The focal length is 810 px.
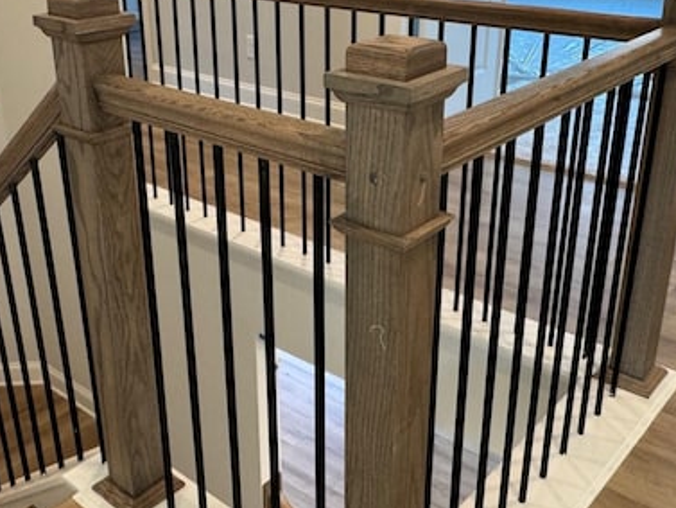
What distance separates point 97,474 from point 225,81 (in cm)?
338

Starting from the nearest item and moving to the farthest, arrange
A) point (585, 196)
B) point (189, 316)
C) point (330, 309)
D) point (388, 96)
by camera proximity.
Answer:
point (388, 96) → point (189, 316) → point (330, 309) → point (585, 196)

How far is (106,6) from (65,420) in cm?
379

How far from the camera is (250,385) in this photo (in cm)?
333

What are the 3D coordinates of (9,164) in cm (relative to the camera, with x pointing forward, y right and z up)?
(164, -69, 19)

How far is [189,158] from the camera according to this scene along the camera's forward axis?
13.5ft

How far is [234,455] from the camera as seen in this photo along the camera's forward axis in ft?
5.41

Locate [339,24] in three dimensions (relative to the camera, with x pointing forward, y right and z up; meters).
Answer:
(4.11, 0.01, 1.19)

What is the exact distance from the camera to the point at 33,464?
14.5ft

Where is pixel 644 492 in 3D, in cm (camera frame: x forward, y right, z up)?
(181, 66, -51)

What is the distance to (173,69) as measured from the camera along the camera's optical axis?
5083 millimetres

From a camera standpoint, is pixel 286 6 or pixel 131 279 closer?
pixel 131 279

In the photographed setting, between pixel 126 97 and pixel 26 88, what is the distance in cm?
305

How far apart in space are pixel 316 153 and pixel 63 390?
4.20 meters

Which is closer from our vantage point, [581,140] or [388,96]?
[388,96]

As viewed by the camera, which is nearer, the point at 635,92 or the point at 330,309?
the point at 330,309

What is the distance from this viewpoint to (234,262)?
2.98m

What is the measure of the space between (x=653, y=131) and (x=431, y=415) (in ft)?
3.11

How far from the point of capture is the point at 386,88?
0.92 m

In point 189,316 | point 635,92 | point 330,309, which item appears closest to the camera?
point 189,316

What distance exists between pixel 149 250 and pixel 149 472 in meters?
0.51

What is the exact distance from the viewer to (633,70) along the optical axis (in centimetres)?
152

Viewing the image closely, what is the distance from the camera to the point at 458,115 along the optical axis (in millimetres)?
1113
